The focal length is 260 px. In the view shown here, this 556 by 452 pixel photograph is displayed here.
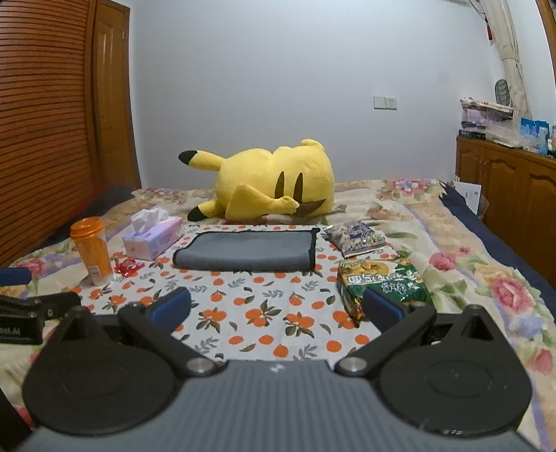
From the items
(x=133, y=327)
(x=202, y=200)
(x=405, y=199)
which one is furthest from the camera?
(x=202, y=200)

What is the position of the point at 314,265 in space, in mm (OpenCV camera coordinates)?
(70, 76, 494)

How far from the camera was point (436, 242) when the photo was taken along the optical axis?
599 mm

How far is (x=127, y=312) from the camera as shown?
0.254ft

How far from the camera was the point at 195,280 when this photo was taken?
482 millimetres

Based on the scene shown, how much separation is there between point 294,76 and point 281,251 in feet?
4.954

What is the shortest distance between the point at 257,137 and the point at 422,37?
4.911ft

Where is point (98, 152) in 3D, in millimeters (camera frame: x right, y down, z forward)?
(-799, -328, 924)

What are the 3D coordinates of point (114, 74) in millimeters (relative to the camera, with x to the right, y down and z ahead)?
(-1276, -1183, 1472)

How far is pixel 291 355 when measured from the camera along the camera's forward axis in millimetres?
302

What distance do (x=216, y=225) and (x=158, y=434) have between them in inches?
29.34

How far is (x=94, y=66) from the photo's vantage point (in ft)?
2.567

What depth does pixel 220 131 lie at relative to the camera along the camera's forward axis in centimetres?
179.7

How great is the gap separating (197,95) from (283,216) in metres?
1.441

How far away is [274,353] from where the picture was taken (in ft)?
1.003

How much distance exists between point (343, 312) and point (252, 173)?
0.529 meters

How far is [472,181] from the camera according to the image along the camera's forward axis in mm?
1391

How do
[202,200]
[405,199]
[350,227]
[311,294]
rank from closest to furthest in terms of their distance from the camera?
[311,294] < [350,227] < [405,199] < [202,200]

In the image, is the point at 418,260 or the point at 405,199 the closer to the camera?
the point at 418,260

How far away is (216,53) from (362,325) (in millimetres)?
1951

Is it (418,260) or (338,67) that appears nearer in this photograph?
(418,260)

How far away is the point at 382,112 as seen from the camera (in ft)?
5.234

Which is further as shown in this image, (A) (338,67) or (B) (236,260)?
(A) (338,67)
